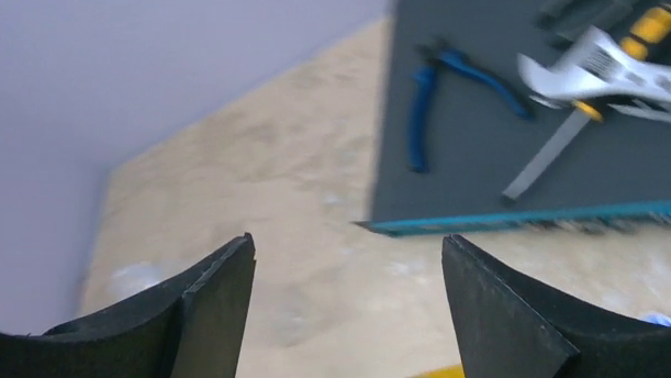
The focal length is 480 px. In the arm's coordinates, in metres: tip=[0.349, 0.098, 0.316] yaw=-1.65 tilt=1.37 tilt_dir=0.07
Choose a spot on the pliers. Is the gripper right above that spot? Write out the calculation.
Pliers: pixel (442, 56)
Spot straight below the gripper: (589, 363)
Offset right in the picture ≈ -0.049 m
Offset up in the picture ≈ 0.277 m
Picture right, in the arm's axes = (cos(yaw), sin(yaw)) = (cos(-1.65), sin(-1.65)) = (-0.079, -0.997)
Picture up, in the arm's axes = (-sin(yaw), cos(yaw)) = (0.997, -0.079)
Move = offset right × picture right + offset up × picture up = -0.049 × (-0.079, -0.997) + 0.277 × (0.997, -0.079) = (0.280, 0.027) m
New position = tip + move = (0.349, 0.098) + (0.280, 0.027) = (0.629, 0.125) m
Length of the move = √(0.280² + 0.027²) = 0.281 m
Lined up (within 0.02 m)? 0.281 ≥ 0.02, so no
